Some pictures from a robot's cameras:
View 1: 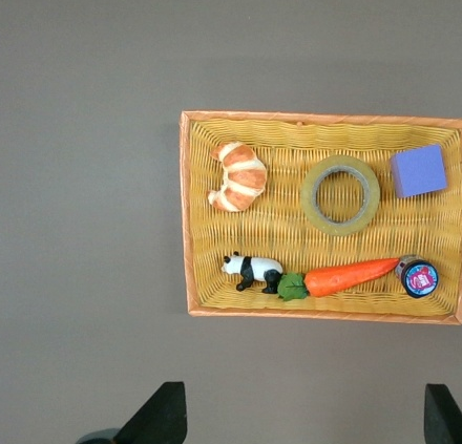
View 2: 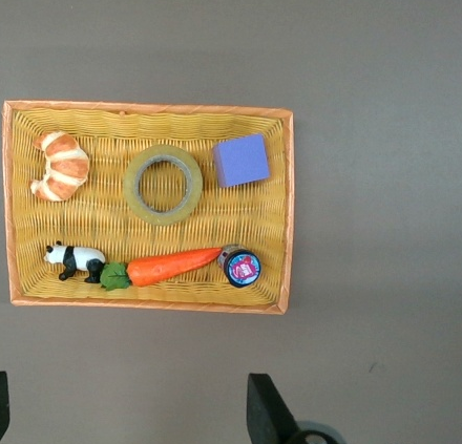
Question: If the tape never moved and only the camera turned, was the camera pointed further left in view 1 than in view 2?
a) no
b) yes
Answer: b

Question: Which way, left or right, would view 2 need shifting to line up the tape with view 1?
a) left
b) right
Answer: b

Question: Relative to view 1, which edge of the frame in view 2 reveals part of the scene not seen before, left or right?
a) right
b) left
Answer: a

